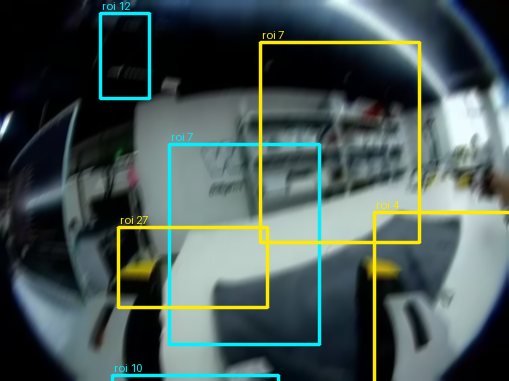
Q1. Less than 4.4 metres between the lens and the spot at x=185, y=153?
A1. Yes

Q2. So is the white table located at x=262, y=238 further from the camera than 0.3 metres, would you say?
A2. Yes

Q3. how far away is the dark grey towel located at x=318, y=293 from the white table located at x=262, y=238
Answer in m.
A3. Somewhere around 0.4 metres.

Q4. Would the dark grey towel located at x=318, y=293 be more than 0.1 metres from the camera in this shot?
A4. Yes

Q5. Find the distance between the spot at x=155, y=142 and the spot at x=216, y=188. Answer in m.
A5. Approximately 1.2 metres.

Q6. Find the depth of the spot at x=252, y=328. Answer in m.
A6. It's about 0.2 metres away.

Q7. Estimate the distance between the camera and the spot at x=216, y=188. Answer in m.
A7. 2.5 metres or so.

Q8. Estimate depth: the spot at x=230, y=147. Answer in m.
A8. 2.6 metres.

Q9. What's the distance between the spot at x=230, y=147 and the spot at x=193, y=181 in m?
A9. Roughly 0.8 metres in a straight line.

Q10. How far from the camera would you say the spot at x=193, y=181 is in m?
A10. Maybe 2.4 metres.

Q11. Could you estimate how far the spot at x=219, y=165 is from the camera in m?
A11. I'd say 2.5 metres.

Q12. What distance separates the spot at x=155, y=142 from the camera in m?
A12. Around 2.1 metres.

